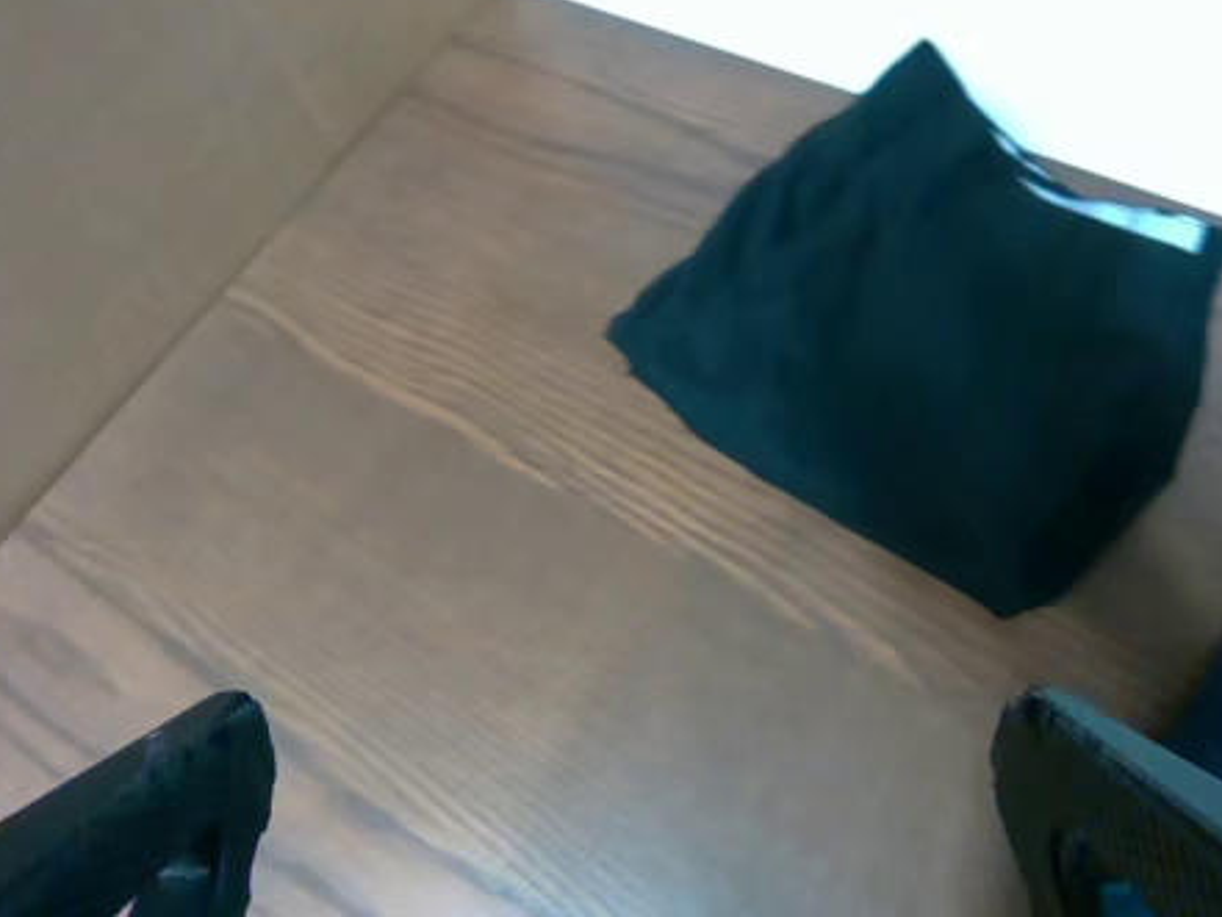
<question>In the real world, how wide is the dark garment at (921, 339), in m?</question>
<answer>I'd estimate 0.279 meters.</answer>
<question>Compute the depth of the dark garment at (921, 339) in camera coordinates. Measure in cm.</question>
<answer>It's about 50.3 centimeters away.</answer>
